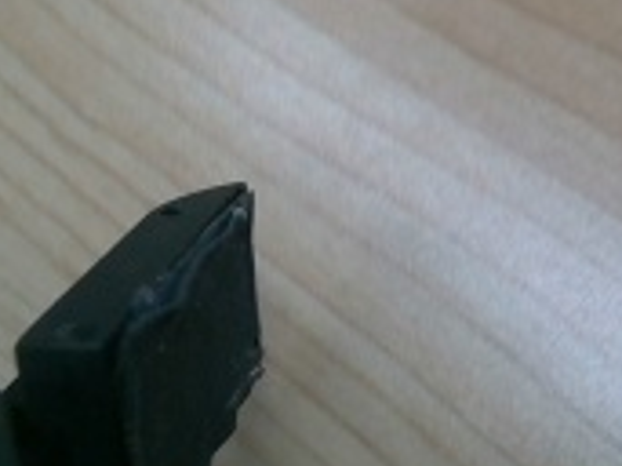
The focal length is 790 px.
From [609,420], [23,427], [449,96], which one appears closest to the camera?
[23,427]

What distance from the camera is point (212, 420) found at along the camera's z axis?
85 mm

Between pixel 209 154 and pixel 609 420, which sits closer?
pixel 609 420

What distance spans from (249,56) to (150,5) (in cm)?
2.2

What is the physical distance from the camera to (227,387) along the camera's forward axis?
0.089 meters

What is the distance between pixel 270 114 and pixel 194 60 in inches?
0.70

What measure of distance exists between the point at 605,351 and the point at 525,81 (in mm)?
44

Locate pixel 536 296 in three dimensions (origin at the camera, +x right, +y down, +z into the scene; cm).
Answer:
(3.2, 0.9, 10.9)

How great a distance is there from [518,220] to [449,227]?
1.0cm

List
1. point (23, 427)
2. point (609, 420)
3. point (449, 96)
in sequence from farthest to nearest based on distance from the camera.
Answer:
point (449, 96)
point (609, 420)
point (23, 427)

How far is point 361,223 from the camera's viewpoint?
12.0 cm

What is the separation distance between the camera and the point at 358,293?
0.116 m

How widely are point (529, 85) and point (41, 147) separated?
79 millimetres

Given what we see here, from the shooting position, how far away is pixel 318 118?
0.418 ft

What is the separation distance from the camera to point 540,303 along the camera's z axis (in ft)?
0.357

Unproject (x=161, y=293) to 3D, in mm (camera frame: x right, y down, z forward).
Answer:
(-13, 5, 74)

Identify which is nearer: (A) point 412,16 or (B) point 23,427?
(B) point 23,427

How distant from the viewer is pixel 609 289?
0.350 ft

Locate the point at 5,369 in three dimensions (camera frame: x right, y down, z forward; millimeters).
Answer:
(-43, 19, 126)

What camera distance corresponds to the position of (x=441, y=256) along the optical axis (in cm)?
11.5

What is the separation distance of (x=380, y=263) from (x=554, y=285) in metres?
0.026

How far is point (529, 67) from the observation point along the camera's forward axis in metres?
0.121

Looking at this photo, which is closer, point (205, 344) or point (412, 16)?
point (205, 344)
